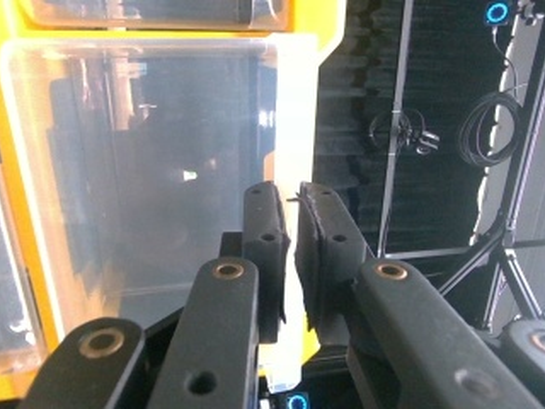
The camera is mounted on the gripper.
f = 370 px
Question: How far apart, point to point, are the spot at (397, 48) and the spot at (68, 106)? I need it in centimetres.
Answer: About 214.8 cm.

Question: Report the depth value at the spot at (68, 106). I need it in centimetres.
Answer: About 10.4 cm.

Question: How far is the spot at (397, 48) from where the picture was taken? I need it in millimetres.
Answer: About 1968 mm.

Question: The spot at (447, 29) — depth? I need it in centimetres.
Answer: About 198.4 cm.

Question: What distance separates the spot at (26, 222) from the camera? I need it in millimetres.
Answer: About 125 mm.

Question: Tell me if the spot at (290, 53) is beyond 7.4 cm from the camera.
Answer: Yes.

